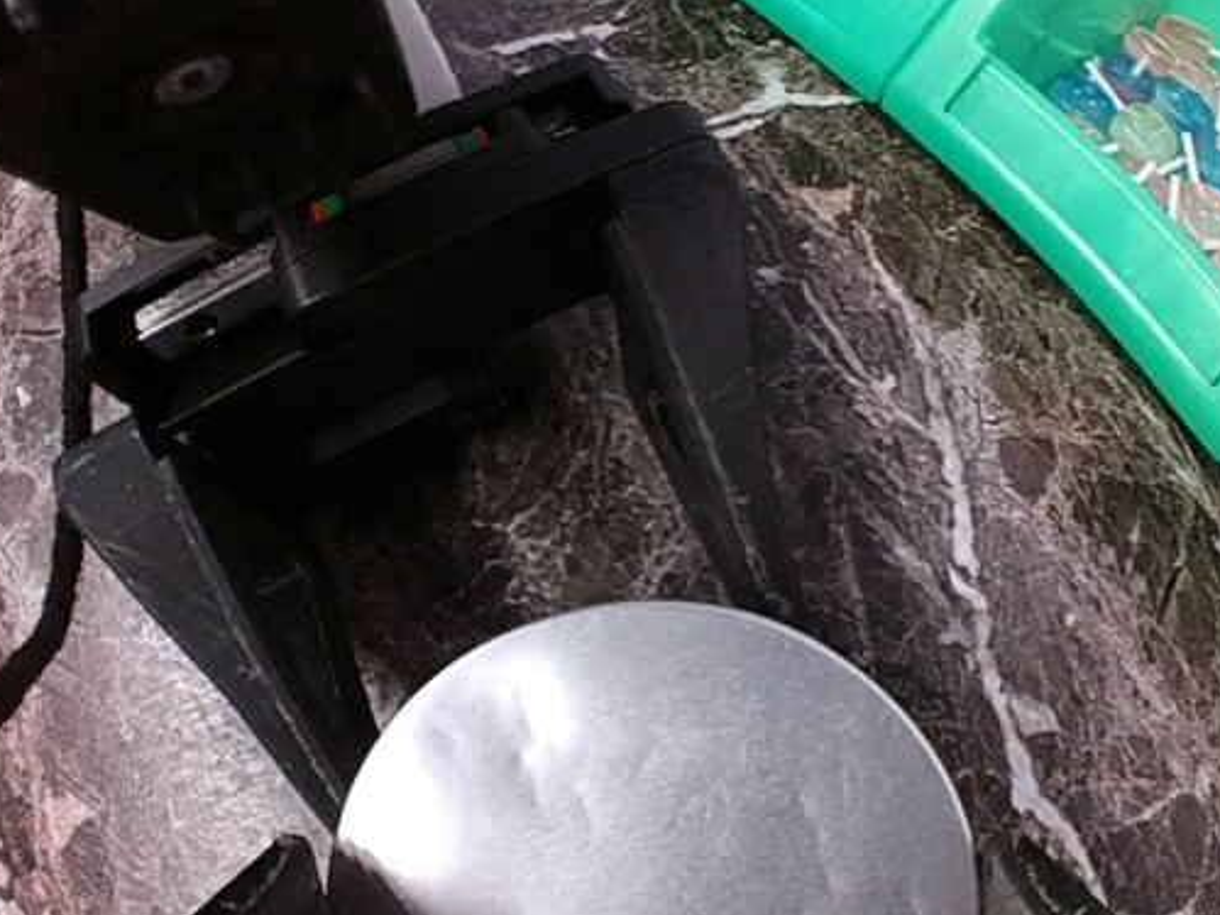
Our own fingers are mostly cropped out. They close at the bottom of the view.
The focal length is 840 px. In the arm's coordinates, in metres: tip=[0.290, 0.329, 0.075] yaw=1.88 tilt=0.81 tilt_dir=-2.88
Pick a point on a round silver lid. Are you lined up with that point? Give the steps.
Round silver lid: pixel (649, 825)
Spot straight below the gripper: (647, 892)
Gap right in the picture: about 0.000 m
Gap up in the picture: about 0.009 m
Picture right, in the arm's axes = (cos(yaw), sin(yaw)) = (cos(1.88), sin(1.88)) = (-0.304, 0.953)
Picture up, in the arm's axes = (-sin(yaw), cos(yaw)) = (-0.953, -0.304)
Move = gap right * picture right + gap up * picture up = 0.000 * (-0.304, 0.953) + 0.009 * (-0.953, -0.304) = (-0.009, -0.003) m
Target = tip + move = (0.290, 0.329) + (-0.009, -0.003) = (0.281, 0.326) m
Length of the move = sqrt((-0.009)^2 + (-0.003)^2) = 0.009 m
Lined up (within 0.02 m)? 0.009 < 0.02, so yes
